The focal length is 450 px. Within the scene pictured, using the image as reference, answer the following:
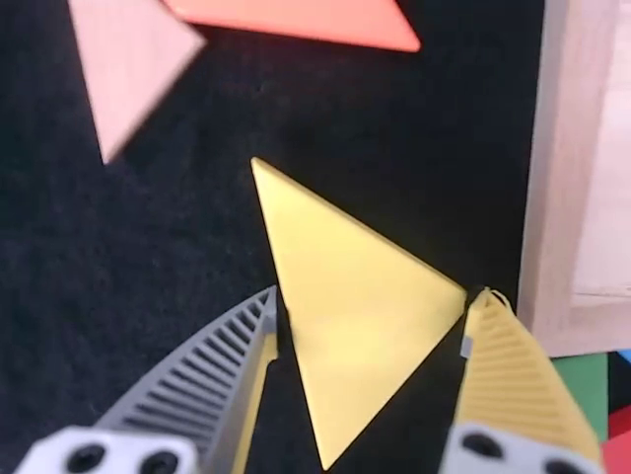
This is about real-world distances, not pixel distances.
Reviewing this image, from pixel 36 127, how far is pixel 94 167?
0.015 meters

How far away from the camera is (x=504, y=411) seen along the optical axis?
0.082 metres

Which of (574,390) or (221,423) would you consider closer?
(221,423)

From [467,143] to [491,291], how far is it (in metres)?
0.043

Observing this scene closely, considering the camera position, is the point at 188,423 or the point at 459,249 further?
the point at 459,249

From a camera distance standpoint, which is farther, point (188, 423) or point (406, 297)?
point (406, 297)

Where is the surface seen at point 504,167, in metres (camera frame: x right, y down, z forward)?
(0.048, -0.016, 0.109)

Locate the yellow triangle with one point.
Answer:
(365, 327)

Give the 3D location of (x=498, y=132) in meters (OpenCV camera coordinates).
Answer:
(0.046, -0.023, 0.106)

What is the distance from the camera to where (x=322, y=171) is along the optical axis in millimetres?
110

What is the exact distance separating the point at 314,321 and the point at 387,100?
2.26 inches

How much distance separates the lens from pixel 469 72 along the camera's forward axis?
0.101m

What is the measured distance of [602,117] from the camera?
0.103m

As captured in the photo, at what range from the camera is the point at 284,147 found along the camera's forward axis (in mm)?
107

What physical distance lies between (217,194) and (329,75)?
3.9 centimetres

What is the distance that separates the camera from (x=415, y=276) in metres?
0.112

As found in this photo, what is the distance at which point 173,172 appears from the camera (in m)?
0.109

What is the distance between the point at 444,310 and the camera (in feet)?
0.379
